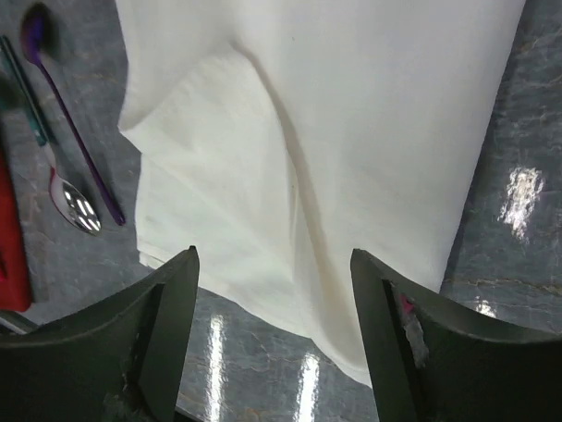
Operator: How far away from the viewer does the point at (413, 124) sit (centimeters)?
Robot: 19.4
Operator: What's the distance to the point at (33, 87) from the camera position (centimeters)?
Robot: 34.1
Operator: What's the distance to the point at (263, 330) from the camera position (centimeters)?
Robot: 27.6
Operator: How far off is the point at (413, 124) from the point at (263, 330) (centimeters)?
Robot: 18.1
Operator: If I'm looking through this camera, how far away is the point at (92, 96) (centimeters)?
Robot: 30.6
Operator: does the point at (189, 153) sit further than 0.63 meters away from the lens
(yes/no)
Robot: No.
